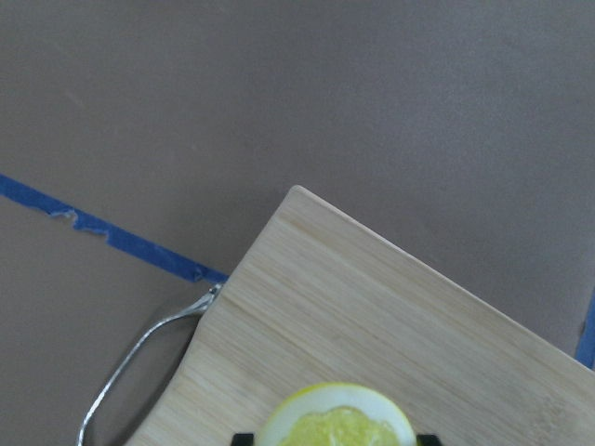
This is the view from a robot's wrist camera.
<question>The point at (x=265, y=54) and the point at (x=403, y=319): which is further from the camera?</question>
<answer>the point at (x=265, y=54)</answer>
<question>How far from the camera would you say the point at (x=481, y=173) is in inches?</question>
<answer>9.3 inches</answer>
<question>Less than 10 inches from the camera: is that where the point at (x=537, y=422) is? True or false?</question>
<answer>true</answer>
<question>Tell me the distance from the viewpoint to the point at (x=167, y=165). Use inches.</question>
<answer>9.0 inches</answer>
